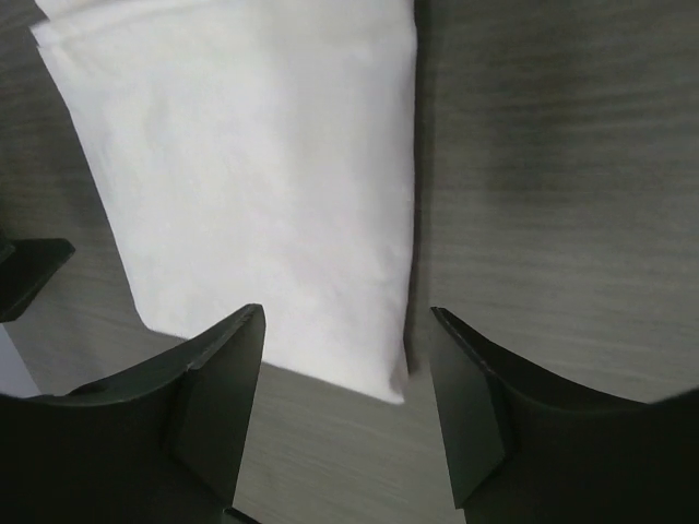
shallower of the spot at pixel (498, 166) and the spot at pixel (170, 87)	The spot at pixel (498, 166)
point-to-point distance the spot at pixel (415, 453)–the spot at pixel (525, 163)	20 cm
camera depth of the spot at pixel (525, 163)	17 cm
depth at the spot at pixel (415, 453)	28 cm
the spot at pixel (429, 248) distance from the spot at pixel (170, 87)	17 cm
depth order the spot at pixel (576, 206) vs the spot at pixel (429, 248) - farther	The spot at pixel (429, 248)
